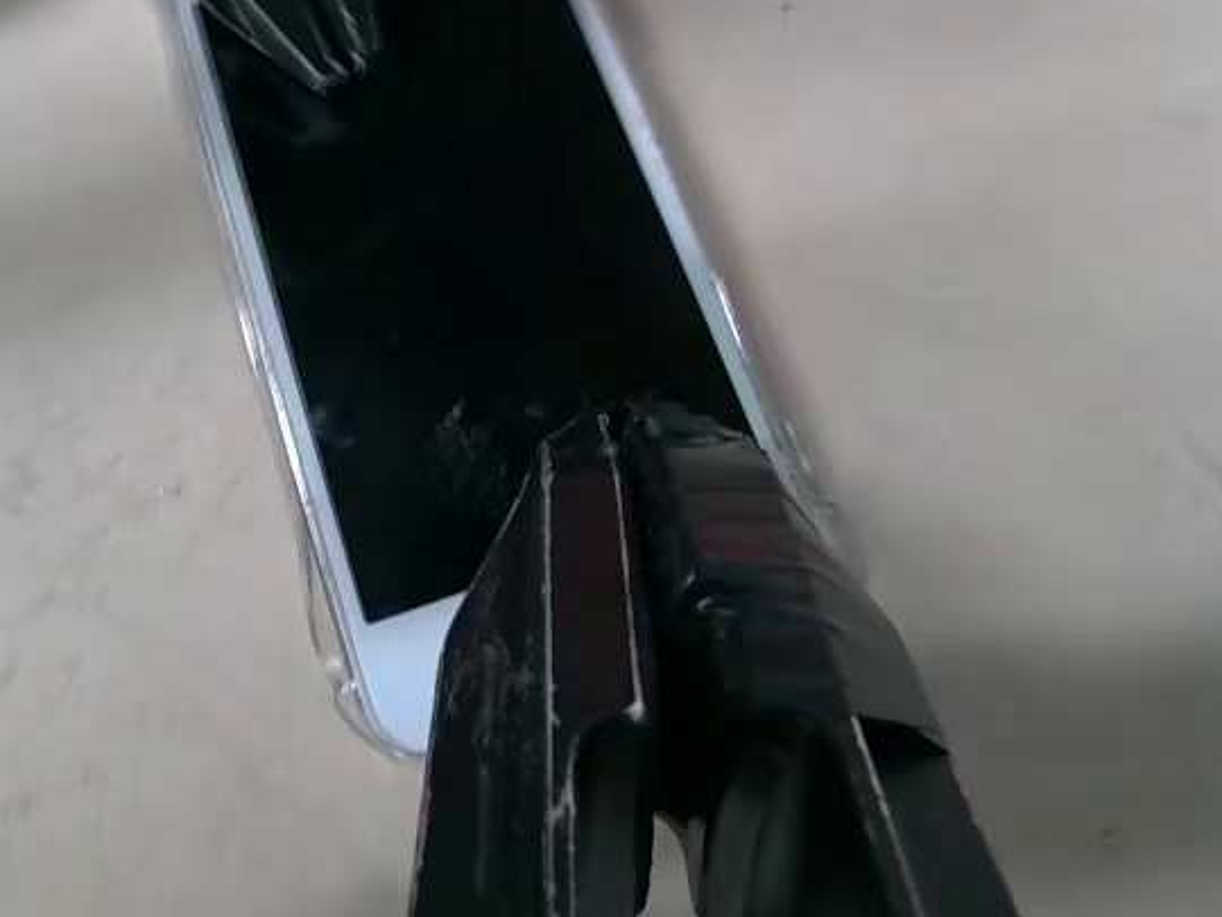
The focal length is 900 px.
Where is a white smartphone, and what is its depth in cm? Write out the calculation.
Pixel: (469, 261)
Edge pixels: (250, 349), (676, 175)
Span in pixels = √((676 − 250)² + (349 − 175)²) = 460 px
Physical span ≈ 5.9 cm
Distance = focal length × physical span ÷ span in pixels = 900 × 5.9 ÷ 460 = 11.5 cm
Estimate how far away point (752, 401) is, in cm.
10.8
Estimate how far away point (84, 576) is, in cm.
11.3
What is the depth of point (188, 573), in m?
0.111
